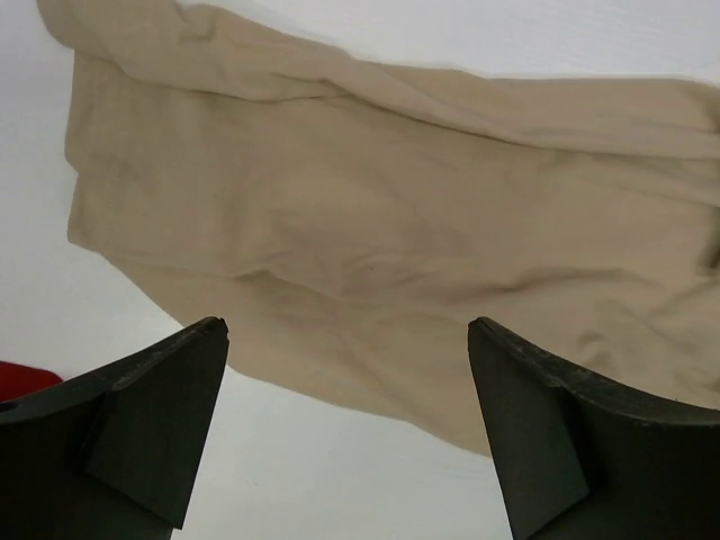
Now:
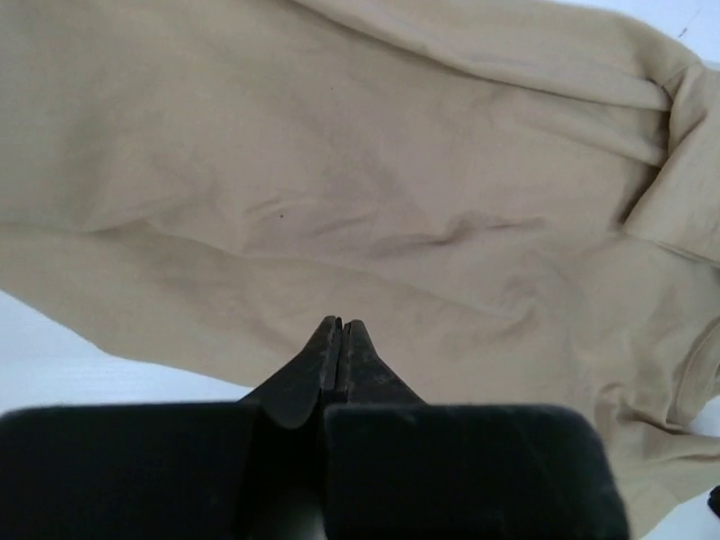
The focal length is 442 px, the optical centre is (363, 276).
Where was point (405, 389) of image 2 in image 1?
on the gripper
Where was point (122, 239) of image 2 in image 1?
[252, 282]
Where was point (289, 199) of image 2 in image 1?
[380, 259]
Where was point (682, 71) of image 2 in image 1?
out of view
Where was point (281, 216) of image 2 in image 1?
[372, 272]
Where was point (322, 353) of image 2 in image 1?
on the gripper
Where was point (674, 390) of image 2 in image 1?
out of view
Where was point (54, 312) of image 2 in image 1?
hidden
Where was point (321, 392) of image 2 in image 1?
on the gripper
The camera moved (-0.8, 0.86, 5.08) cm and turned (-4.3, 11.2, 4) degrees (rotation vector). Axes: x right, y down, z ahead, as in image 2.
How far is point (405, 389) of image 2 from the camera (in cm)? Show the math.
In image 1: it moves with the camera, so can't triangulate
Estimated depth ≈ 8.6 cm
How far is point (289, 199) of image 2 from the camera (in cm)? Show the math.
In image 1: (380, 259)
Lens distortion: small
Without the rotation = (380, 259) rotated by (4.3, -11.2, -4) degrees = (290, 227)
Shift in y = 227 - 199 = 28 px
Pixels from centre = 227 - 276 = -49 px
Depth = (focal length * move down - pixels from centre * move ahead) / shift = (442 * 0.86 - (-49) * 5.08) / 28 = (380.12 - (-248.92)) / 28 = 629.04 / 28 = 22.5 cm
